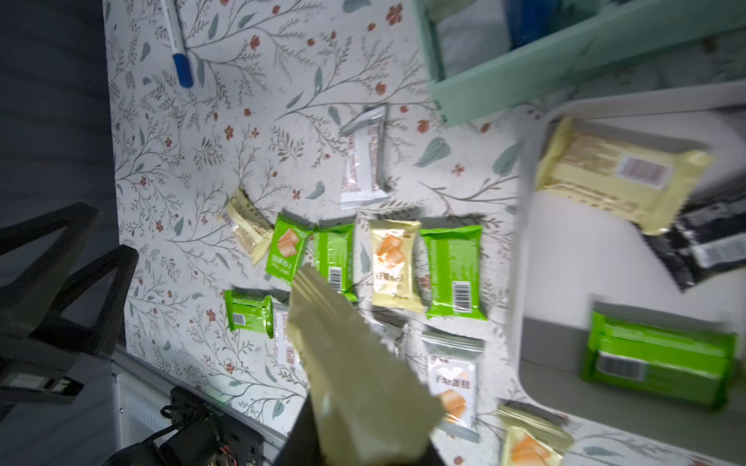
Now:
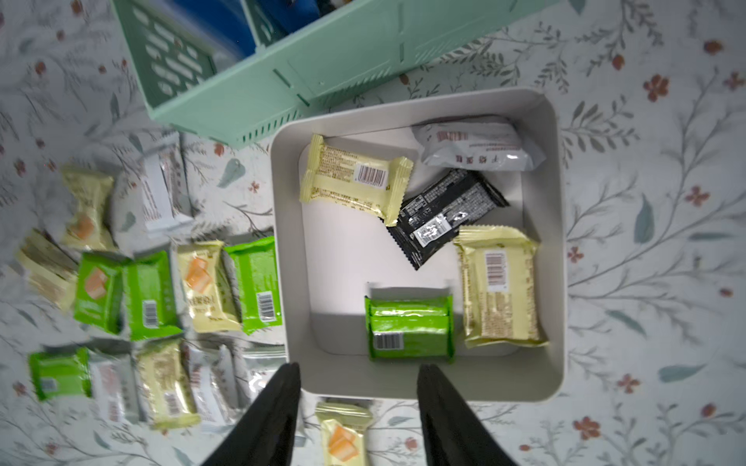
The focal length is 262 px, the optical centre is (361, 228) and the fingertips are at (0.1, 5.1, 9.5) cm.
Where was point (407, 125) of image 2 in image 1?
[706, 108]
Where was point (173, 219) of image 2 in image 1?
[371, 194]
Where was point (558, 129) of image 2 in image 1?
out of view
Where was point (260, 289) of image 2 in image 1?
[457, 278]
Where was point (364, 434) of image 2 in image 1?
[563, 456]
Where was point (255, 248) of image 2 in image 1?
[453, 234]
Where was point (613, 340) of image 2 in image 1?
out of view
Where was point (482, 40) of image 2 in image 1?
out of view
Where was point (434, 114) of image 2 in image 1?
out of view
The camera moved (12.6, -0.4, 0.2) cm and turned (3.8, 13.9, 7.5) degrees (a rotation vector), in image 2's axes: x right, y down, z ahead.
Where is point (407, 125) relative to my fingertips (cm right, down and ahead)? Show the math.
Same point in image 1: (706, 108)
Lens distortion: small
With the camera's turn undone = (706, 108) rotated by (-3.8, -13.9, -7.5) degrees = (555, 122)
Disparity in x = 555 - 407 = 148 px
Pixels from centre = 555 - 361 = 194 px
Depth = (focal length × move right - pixels from centre × move ahead) / disparity = (262 × 12.6 - 194 × 0.2) / 148 = (3301.2 - 38.8) / 148 = 3262.4 / 148 = 22.0 cm
Right of the camera ≈ 3.9 cm
Down from the camera ≈ -8.1 cm
From the fingertips = (right, down, depth) - fingertips = (3.9, -8.1, 22.0) - (0.1, 5.1, 9.5) = (3.8, -13.2, 12.5) cm
Between the fingers? no
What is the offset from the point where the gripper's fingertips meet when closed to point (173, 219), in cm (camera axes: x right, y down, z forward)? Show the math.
Same point in image 1: (371, 194)
Lens distortion: small
With the camera's turn undone = (371, 194) rotated by (-3.8, -13.9, -7.5) degrees = (303, 214)
Disparity in x = 303 - 173 = 130 px
Pixels from centre = 303 - 361 = -58 px
Depth = (focal length × move right - pixels from centre × move ahead) / disparity = (262 × 12.6 - (-58) × 0.2) / 130 = (3301.2 - (-11.6)) / 130 = 3312.8 / 130 = 25.5 cm
Right of the camera = (x - centre x) × depth / focal length = (173 - 361) × 25.5 / 262 = -18.3 cm
Down from the camera = (y - centre y) × depth / focal length = (219 - 228) × 25.5 / 262 = -0.9 cm
From the fingertips = (right, down, depth) - fingertips = (-18.3, -0.9, 25.5) - (0.1, 5.1, 9.5) = (-18.4, -6.0, 16.0) cm
Between the fingers? no
